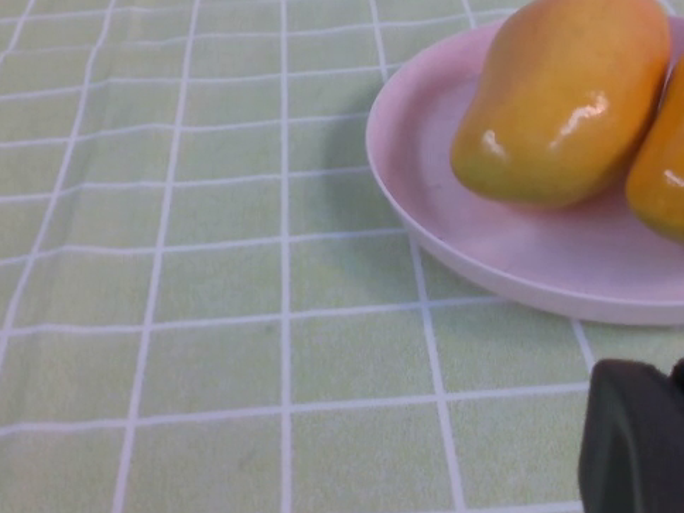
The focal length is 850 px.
1. Depth estimate for the pink plate located at (560,281), please.
around 11.4 inches
2. Give me the depth of the spot at (393,505).
around 9.2 inches
3. is the spot at (526,407) more distant from the lens than the spot at (313,55)
True or false?
false
4. Which lies at the greater depth: the spot at (683,354) or the spot at (6,143)?
the spot at (6,143)
5. please estimate depth for the spot at (79,168)
around 14.2 inches
6. At what distance from the camera does the spot at (670,211) appear?
around 10.6 inches
7. How far is the pink plate located at (560,281) away from the spot at (670,211)?
around 1.7 inches
